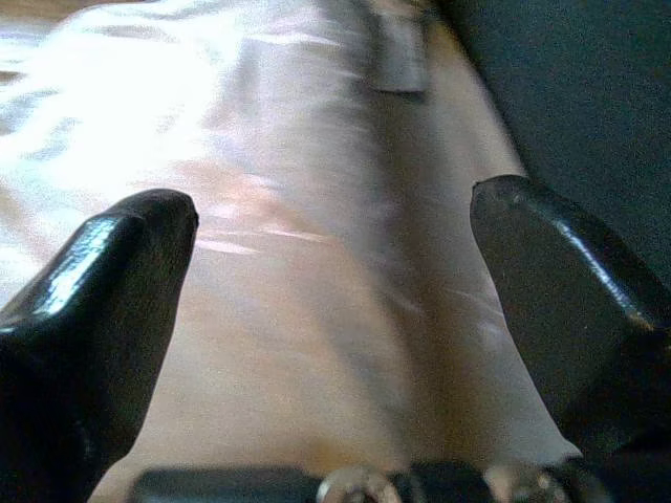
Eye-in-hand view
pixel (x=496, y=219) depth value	8.9 centimeters
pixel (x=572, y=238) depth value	6.7 centimeters
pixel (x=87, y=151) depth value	31.2 centimeters
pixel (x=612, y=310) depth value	6.0 centimeters
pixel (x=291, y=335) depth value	18.3 centimeters
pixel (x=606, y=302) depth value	6.1 centimeters
